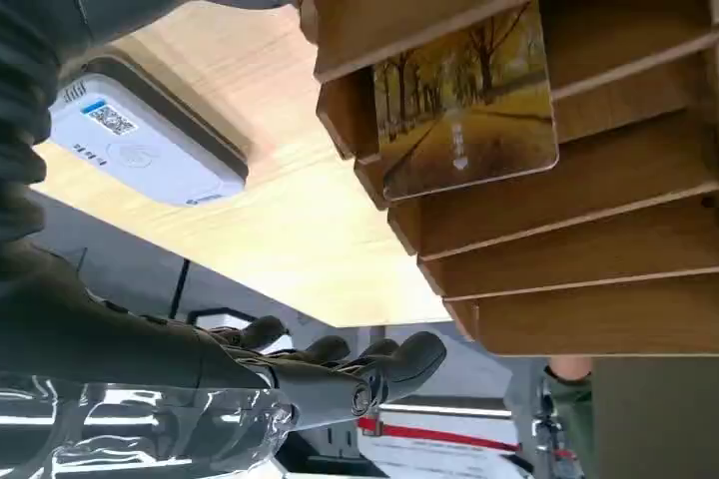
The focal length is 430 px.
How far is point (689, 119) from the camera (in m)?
0.14
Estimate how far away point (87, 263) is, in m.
3.02
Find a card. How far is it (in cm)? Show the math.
Position in the image: (466, 101)
Opposite edges: (377, 117), (548, 83)
Apparent size = sqrt((548 - 377)**2 + (117 - 83)**2) = 174 px
Real size ~ 5.4 cm
Depth = focal length * real size / apparent size = 430 * 5.4 / 174 = 13.3 cm
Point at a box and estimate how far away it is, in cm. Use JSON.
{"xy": [610, 190], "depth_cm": 14.5}
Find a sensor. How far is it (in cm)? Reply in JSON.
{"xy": [147, 146], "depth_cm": 27.9}
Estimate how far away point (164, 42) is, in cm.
24.5
